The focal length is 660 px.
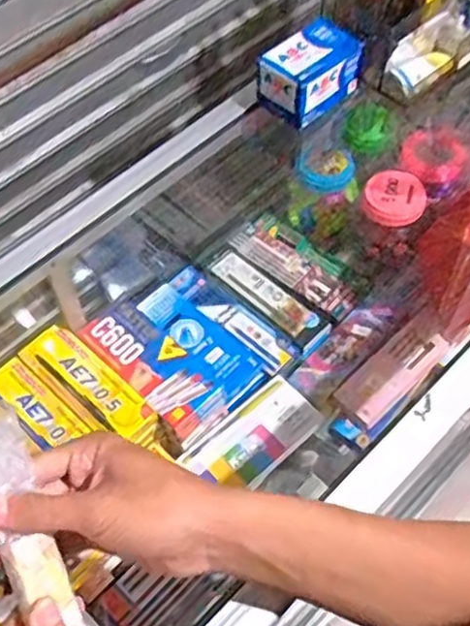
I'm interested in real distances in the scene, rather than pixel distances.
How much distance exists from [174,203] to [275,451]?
0.366m

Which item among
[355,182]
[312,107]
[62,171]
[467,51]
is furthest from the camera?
[62,171]

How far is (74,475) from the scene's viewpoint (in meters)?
0.380

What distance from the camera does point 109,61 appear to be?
0.991 metres

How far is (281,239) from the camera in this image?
86.1 cm

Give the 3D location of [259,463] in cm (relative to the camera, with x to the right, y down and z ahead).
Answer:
(2.5, 15.7, 67.8)

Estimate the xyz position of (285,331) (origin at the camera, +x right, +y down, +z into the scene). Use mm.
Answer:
(58, 22, 762)

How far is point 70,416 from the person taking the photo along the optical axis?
623 mm

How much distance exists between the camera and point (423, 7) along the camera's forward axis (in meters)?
0.631

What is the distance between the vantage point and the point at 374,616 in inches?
14.65

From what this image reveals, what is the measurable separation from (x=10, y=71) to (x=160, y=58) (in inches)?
10.95

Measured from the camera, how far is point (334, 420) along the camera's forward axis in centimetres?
71.9

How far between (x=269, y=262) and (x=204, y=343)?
0.142m

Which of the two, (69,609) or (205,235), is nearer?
(69,609)

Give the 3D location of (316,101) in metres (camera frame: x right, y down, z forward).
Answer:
(0.076, -0.200, 0.639)

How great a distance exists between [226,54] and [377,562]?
956 mm

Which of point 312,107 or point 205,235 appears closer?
point 312,107

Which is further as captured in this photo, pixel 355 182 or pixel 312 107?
pixel 355 182

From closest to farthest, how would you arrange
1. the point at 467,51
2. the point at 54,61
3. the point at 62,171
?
the point at 467,51, the point at 54,61, the point at 62,171

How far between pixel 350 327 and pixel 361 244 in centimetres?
10.7

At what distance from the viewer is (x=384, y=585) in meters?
0.371

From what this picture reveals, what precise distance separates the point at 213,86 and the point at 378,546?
0.948 metres

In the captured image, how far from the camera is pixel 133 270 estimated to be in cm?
79.0
